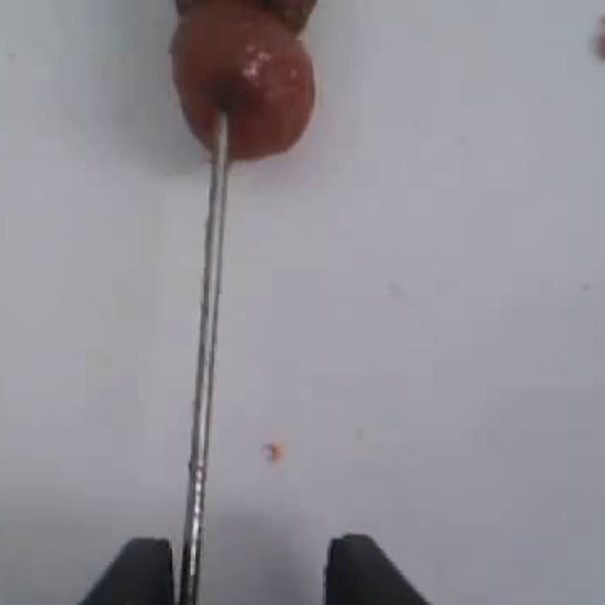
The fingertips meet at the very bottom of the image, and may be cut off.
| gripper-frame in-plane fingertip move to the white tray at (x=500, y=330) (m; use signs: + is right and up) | [0.039, 0.034] |
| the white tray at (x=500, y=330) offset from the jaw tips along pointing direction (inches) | 0.9 |
